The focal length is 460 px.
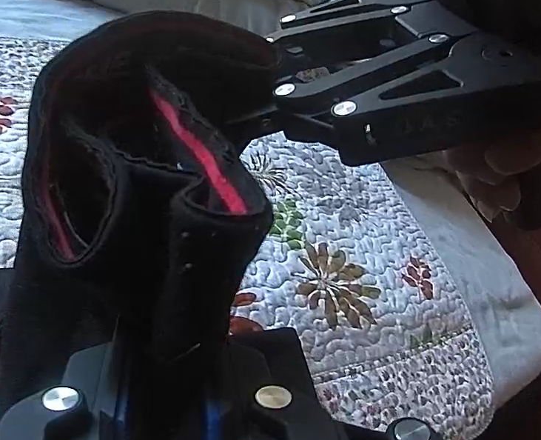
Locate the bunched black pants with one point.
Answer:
(143, 148)

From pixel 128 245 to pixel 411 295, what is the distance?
612mm

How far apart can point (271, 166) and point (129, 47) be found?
55.9 centimetres

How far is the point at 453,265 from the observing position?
2.567 feet

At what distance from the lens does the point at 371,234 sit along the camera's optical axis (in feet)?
2.336

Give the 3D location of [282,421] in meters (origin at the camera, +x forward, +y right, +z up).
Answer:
(0.078, 0.004, -0.037)

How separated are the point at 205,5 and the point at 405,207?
0.560m

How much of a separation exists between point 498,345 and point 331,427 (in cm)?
76.5

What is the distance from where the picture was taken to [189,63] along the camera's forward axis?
0.152 metres

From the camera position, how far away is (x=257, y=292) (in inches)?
19.71

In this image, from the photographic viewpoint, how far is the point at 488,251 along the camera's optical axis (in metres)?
0.910

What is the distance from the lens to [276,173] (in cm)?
68.6

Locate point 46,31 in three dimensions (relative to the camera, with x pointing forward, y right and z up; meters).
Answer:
(0.697, -0.391, 0.344)

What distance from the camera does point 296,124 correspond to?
0.502 ft

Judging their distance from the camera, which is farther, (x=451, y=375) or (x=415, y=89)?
(x=451, y=375)

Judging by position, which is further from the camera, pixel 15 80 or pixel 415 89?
pixel 15 80

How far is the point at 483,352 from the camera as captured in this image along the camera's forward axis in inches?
26.19

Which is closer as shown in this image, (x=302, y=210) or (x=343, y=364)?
(x=343, y=364)
